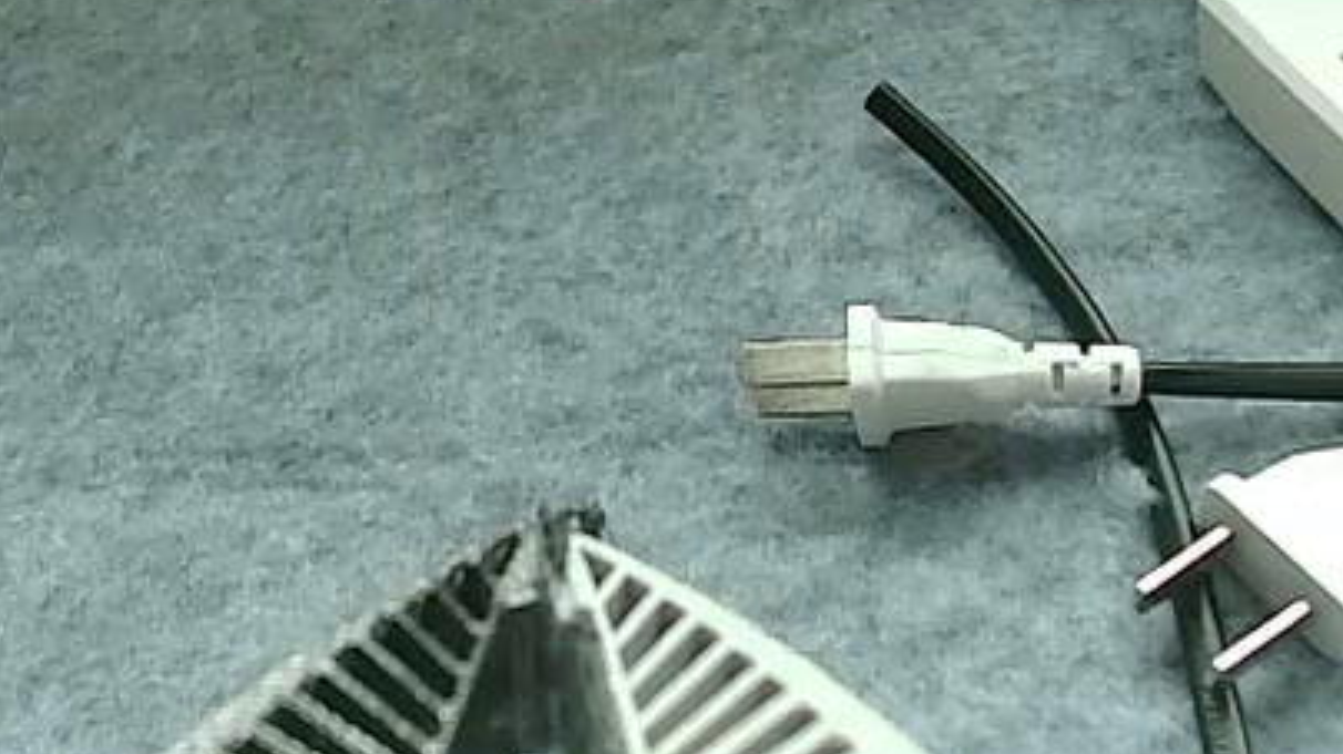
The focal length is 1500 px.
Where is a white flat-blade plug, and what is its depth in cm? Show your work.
Pixel: (919, 373)
Opposite edges: (738, 356), (1070, 408)
Size in pixels = √((1070 - 738)² + (408 - 356)²) = 336 px
Physical size ≈ 4.5 cm
Distance from the camera = focal length × physical size / size in pixels = 1500 × 4.5 / 336 = 20.1 cm
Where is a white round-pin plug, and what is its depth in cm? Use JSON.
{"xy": [1318, 539], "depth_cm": 17.7}
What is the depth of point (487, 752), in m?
0.11
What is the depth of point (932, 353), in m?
0.20
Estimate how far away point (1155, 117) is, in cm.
23.7
